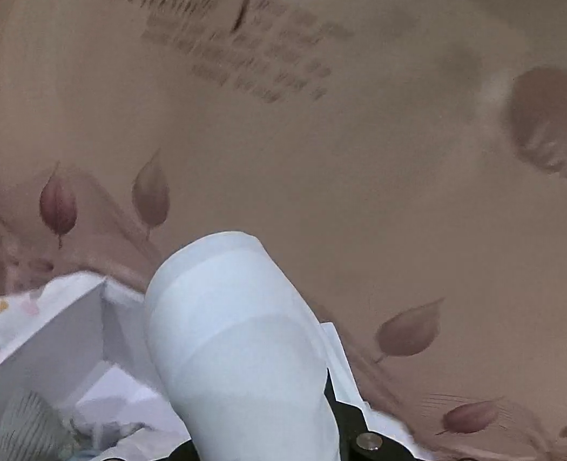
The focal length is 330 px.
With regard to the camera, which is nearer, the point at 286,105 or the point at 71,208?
the point at 286,105

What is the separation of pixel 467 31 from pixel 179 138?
0.816 ft

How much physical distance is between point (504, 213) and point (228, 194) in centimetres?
23.0

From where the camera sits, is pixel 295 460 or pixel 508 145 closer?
pixel 295 460

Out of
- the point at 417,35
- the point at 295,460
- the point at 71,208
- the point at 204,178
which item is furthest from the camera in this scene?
the point at 71,208

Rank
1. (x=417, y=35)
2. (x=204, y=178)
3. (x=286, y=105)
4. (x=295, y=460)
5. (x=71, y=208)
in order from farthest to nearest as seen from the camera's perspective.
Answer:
1. (x=71, y=208)
2. (x=204, y=178)
3. (x=286, y=105)
4. (x=417, y=35)
5. (x=295, y=460)

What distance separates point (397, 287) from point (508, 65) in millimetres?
207

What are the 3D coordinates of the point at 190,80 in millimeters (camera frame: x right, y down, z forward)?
(-78, -130, 257)

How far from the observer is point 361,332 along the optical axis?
31.6 cm

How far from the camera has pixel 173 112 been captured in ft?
0.905

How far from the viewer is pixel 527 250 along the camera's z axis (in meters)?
0.214

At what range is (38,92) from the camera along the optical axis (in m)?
0.284

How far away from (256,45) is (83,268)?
1.201ft

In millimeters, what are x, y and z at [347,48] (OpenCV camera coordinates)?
(43, -129, 206)

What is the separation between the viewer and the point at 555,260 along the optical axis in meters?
0.205

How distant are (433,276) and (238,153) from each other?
0.633 feet

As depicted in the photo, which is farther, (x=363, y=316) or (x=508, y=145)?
(x=363, y=316)

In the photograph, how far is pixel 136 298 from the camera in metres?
0.246

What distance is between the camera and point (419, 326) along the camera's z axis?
28.6 centimetres

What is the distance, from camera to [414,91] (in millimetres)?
203

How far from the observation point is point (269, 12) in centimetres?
21.0

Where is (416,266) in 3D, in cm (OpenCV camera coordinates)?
(11.0, 2.7, 26.2)

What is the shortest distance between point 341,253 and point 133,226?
0.238 m
